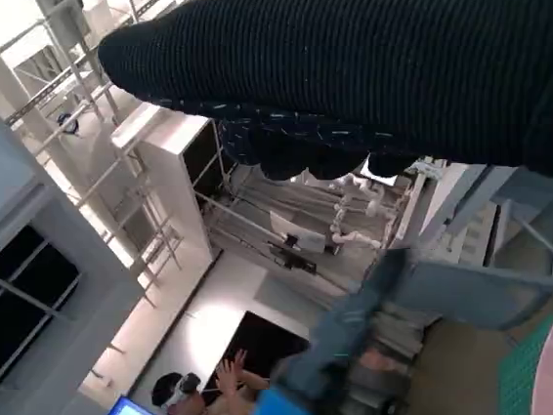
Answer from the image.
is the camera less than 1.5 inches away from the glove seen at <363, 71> no
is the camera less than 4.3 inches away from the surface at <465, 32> yes
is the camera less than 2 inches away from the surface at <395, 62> no
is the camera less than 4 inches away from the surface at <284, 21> yes
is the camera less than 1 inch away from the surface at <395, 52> no
